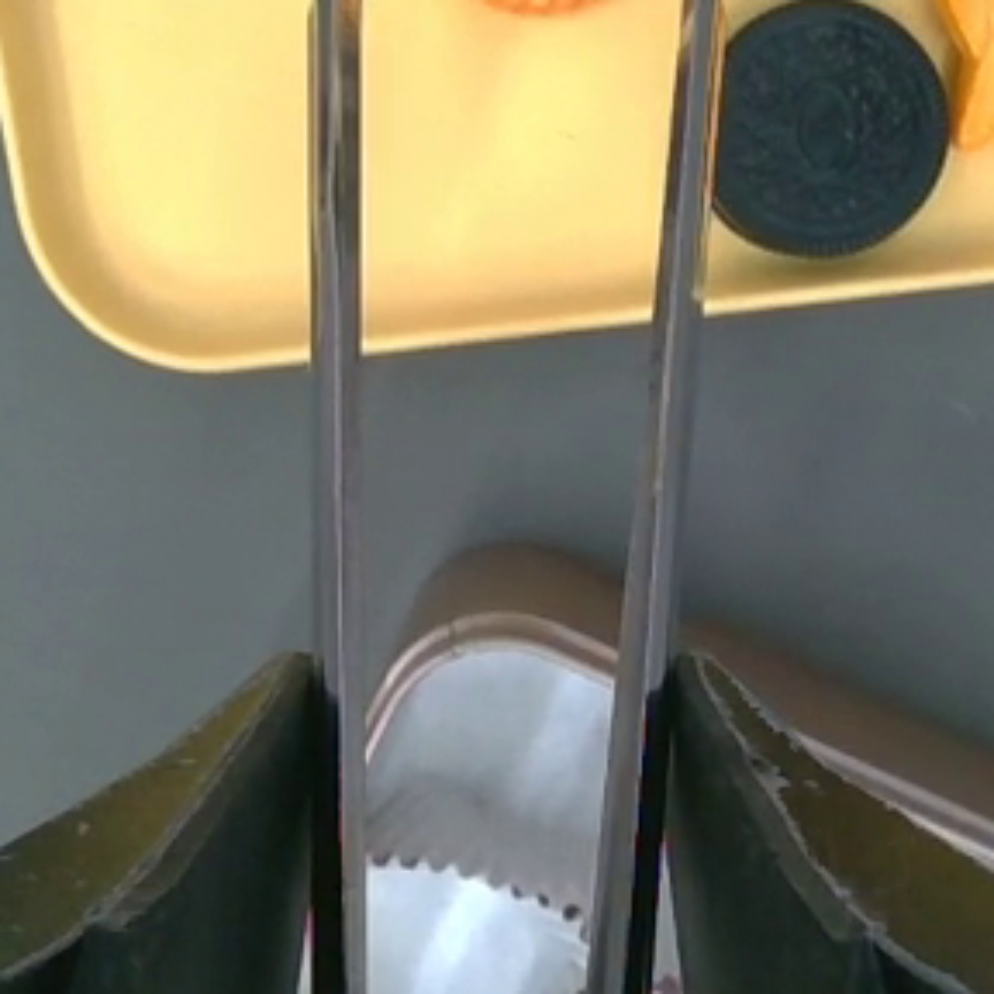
Can you tell whether the black cookie is broader than 0.095 meters?
No
how far away is the black cookie from the camera in this shot
A rough figure will do. Answer in a sentence.
The black cookie lies at roughly 0.24 meters from the camera.
